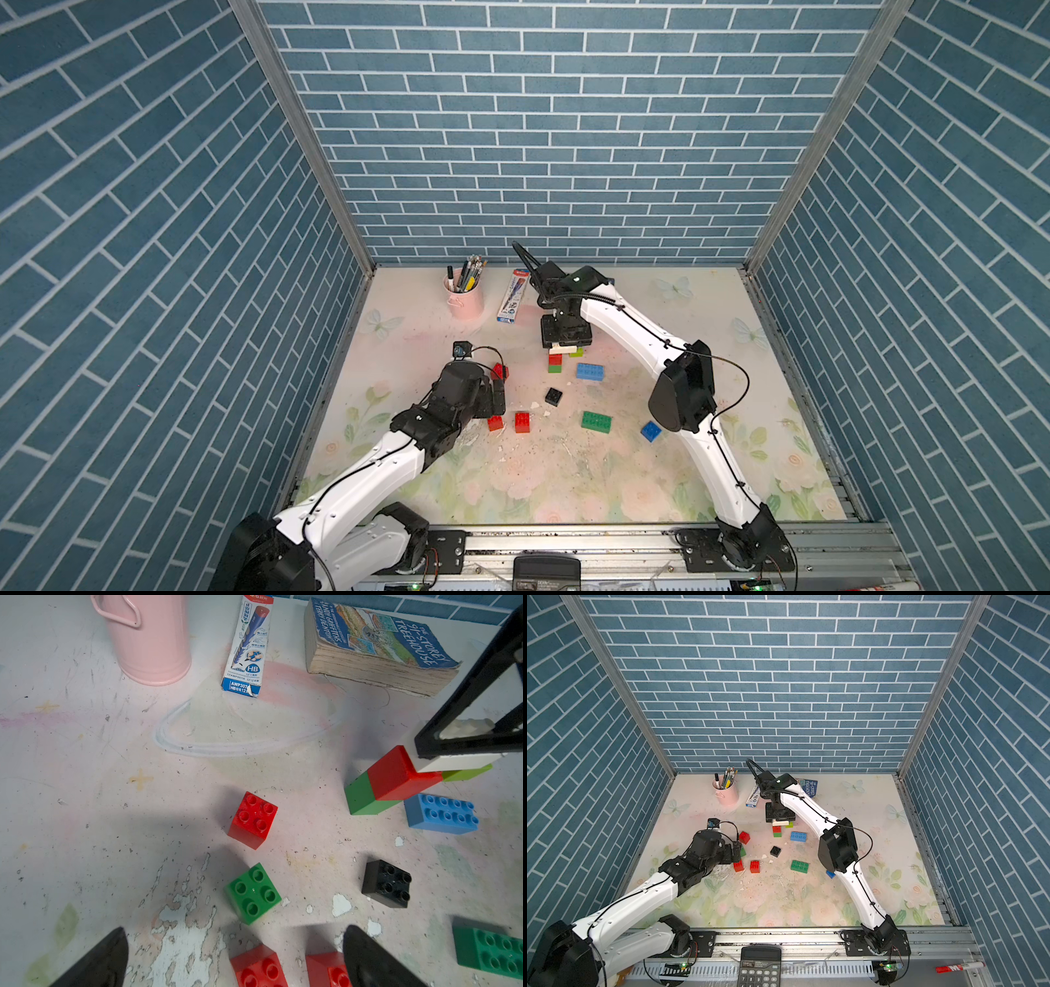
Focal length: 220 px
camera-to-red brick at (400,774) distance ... 0.202m
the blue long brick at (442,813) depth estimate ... 0.260m
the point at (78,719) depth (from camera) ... 0.231m
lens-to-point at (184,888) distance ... 0.189m
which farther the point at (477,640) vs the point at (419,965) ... the point at (477,640)
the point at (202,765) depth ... 0.243m
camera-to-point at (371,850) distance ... 0.248m
